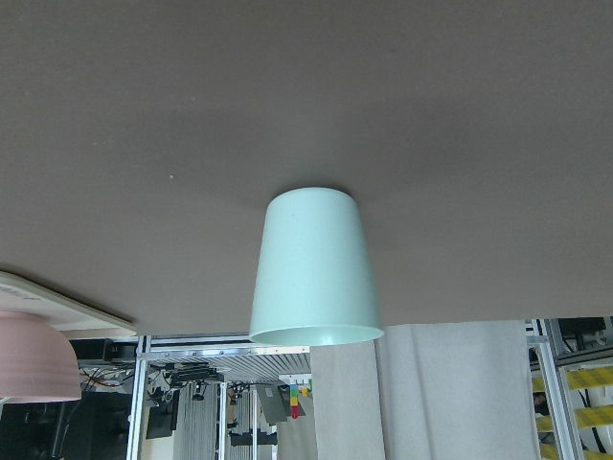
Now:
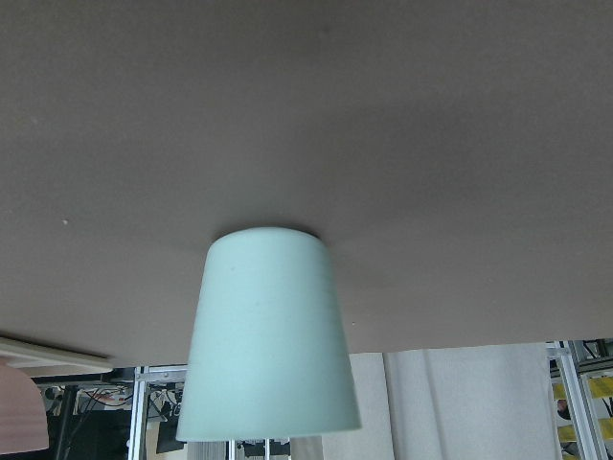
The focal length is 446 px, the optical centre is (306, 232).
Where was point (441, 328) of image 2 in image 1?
[434, 298]
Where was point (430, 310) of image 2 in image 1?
[427, 278]
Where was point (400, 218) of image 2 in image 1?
[417, 183]
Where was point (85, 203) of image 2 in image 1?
[193, 161]
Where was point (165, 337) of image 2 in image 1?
[194, 299]
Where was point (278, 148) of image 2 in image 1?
[343, 123]
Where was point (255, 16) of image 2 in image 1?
[354, 38]
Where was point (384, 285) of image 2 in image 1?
[394, 247]
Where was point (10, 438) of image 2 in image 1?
[53, 385]
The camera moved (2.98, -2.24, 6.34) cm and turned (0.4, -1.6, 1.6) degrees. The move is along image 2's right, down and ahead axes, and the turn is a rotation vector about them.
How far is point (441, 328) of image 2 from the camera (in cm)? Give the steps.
Match in image 1: (434, 298)
Lens distortion: small
Without the rotation = (434, 298) rotated by (-0.4, 1.6, -1.6) degrees = (450, 298)
Parallax in y = 298 − 328 = -30 px
Pixels from centre = 298 − 232 = 66 px
Depth = (focal length × move down − pixels from centre × move ahead) ÷ parallax = (446 × (-2.24) − 66 × 6.34) ÷ (-30) = (-999.04 − 418.44) ÷ (-30) = -1417.48 ÷ (-30) = 47.2 cm
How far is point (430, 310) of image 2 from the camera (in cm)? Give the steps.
Match in image 1: (427, 278)
Lens distortion: small
Without the rotation = (427, 278) rotated by (-0.4, 1.6, -1.6) degrees = (442, 278)
Parallax in y = 278 − 310 = -32 px
Pixels from centre = 278 − 232 = 46 px
Depth = (focal length × move down − pixels from centre × move ahead) ÷ parallax = (446 × (-2.24) − 46 × 6.34) ÷ (-32) = (-999.04 − 291.64) ÷ (-32) = -1290.68 ÷ (-32) = 40.3 cm
